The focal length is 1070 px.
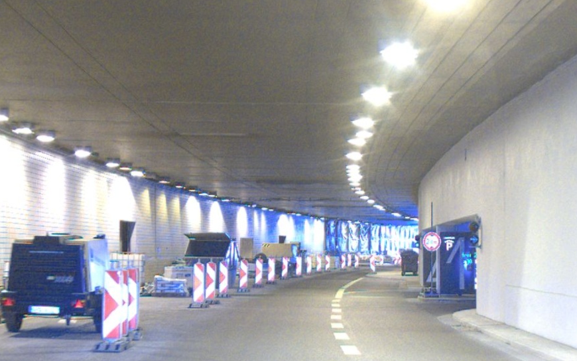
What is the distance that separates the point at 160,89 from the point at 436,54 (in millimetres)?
6661

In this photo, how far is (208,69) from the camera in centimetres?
1847

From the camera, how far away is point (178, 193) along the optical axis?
52.4 metres

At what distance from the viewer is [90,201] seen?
36.3 meters

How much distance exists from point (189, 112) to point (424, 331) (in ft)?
23.8

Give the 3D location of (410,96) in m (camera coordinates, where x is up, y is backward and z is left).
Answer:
(1.56, -21.21, -2.40)

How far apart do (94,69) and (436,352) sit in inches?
289

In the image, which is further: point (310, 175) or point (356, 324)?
point (310, 175)

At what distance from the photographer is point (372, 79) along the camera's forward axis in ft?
62.9

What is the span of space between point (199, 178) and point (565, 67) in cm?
3022

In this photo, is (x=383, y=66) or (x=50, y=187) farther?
(x=50, y=187)

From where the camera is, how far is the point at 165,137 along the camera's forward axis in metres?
29.4

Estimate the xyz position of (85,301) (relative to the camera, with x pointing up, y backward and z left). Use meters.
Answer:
(-2.03, -18.77, 3.57)

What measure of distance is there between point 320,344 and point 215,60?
15.8 ft

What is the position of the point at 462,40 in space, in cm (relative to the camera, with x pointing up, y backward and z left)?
(190, -1542, -248)

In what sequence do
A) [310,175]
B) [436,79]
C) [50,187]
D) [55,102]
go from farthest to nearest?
[310,175] → [50,187] → [55,102] → [436,79]

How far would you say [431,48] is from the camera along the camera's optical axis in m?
16.0

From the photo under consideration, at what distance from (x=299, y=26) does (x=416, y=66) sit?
3.56 meters

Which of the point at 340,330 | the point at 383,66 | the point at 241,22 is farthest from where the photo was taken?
the point at 340,330

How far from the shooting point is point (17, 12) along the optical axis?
1399cm

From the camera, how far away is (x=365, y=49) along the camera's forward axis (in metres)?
16.2

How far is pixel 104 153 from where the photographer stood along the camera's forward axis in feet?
113

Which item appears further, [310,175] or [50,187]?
[310,175]
